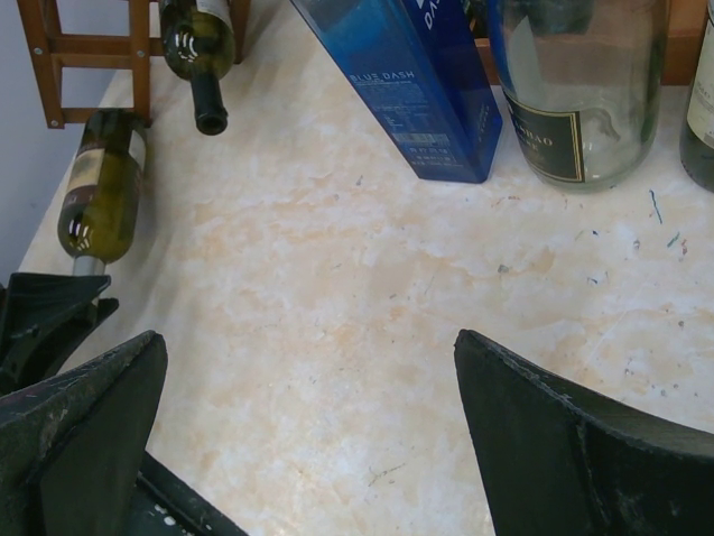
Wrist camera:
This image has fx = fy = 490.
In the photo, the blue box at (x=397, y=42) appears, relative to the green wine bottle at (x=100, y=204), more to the right.
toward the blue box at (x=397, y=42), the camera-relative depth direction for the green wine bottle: closer
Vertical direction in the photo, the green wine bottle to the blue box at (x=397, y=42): up.
